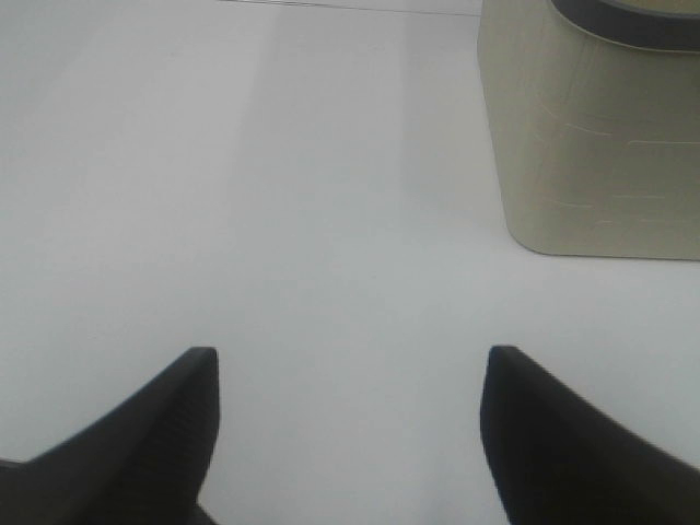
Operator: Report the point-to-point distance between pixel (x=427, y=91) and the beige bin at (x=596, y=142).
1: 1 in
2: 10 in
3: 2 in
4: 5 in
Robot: 2
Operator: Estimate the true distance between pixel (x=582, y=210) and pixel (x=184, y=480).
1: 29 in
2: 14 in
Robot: 2
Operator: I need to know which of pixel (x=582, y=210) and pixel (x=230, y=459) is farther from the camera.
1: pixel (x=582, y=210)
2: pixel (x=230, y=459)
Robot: 1
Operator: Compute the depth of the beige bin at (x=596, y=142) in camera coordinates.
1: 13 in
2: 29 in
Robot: 1
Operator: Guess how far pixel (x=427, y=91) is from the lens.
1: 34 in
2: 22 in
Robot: 2
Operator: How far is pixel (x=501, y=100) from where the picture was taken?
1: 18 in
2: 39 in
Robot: 1
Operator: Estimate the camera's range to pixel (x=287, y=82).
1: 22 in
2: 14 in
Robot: 1
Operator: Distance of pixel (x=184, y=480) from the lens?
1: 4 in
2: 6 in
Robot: 1
